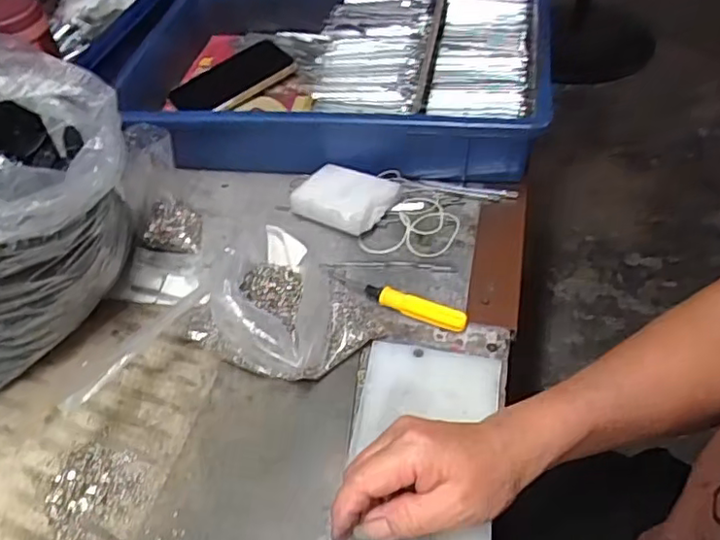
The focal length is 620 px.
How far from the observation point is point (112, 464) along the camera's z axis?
418 millimetres

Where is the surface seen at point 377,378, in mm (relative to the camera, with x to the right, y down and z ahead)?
(12, 77, 440)

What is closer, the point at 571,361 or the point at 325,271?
the point at 325,271

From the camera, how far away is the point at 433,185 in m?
0.573

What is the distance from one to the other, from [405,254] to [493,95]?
0.172 meters

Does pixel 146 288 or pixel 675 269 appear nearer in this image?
pixel 146 288

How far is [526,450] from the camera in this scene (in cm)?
35.3

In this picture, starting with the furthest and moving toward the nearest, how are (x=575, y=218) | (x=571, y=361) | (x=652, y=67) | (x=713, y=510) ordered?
1. (x=652, y=67)
2. (x=575, y=218)
3. (x=571, y=361)
4. (x=713, y=510)

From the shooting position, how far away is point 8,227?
0.338 metres

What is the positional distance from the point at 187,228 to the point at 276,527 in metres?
0.279

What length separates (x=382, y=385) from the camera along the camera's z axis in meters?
0.437

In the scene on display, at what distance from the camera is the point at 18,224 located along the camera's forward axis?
0.341 metres

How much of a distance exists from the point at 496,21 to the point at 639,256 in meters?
0.753

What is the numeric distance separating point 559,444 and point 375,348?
5.84 inches

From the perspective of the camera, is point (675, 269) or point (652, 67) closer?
point (675, 269)

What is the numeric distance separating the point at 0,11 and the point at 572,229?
108.3 centimetres

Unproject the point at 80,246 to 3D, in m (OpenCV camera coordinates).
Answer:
(-0.189, -0.016, 0.404)

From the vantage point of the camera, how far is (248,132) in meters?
0.563

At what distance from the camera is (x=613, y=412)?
370 mm

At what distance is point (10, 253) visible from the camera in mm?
353

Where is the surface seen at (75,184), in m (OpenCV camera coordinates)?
(-0.175, -0.053, 0.368)

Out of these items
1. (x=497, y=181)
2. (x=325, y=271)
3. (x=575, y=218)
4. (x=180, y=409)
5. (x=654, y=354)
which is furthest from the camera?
(x=575, y=218)

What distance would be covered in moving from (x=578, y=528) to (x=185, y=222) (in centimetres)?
51.4
